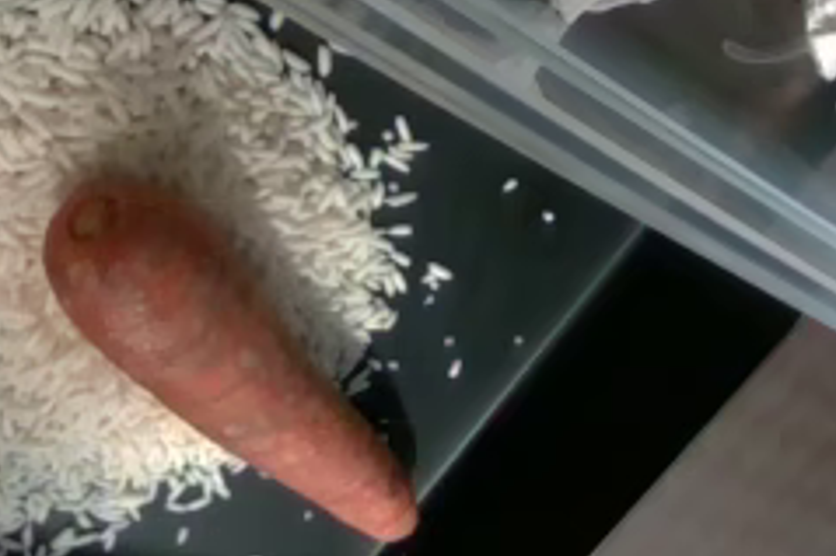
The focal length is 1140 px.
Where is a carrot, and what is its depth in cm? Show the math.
Position in the image: (152, 284)
Opposite edges: (185, 417), (279, 323)
Apparent size = sqrt((279 - 185)^2 + (417 - 323)^2) = 133 px
Real size ≈ 2.3 cm
Depth = focal length * real size / apparent size = 1140 * 2.3 / 133 = 19.7 cm
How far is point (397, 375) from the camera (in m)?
0.258
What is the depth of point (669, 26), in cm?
23.2
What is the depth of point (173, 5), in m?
0.188
